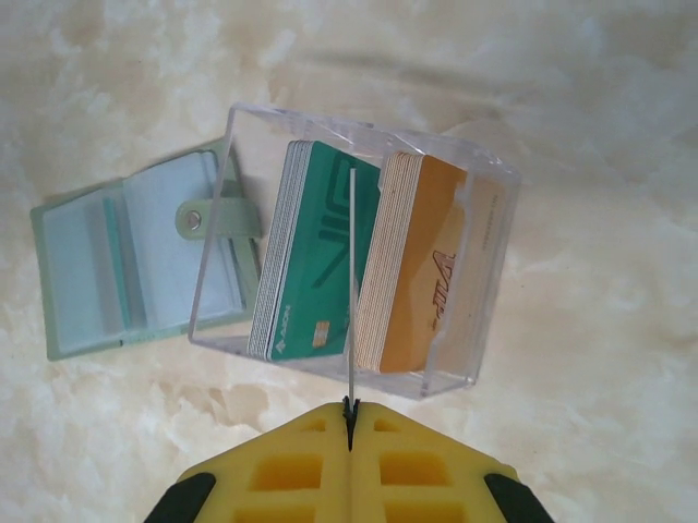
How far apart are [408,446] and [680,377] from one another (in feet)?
0.55

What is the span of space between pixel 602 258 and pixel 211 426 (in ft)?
0.74

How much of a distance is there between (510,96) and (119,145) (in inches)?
9.41

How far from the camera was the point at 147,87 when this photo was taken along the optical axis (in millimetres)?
271

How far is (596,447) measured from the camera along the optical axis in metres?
0.19

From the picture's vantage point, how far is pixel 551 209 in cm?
19.5

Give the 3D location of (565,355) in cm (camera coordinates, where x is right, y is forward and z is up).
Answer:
(9.8, 19.3, -4.1)

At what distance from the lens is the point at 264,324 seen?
0.16 meters

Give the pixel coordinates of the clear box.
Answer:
(485, 234)

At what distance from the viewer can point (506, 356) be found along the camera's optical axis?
20.0cm

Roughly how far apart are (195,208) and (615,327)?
0.21 metres

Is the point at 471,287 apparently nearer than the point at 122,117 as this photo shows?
Yes

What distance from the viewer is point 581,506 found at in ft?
0.62

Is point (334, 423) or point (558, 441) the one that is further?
point (558, 441)

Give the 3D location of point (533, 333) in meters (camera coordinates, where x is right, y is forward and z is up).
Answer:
(0.085, 0.197, -0.031)

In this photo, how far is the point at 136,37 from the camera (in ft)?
0.90

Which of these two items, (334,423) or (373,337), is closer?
(334,423)

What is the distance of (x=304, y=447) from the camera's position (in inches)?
2.80
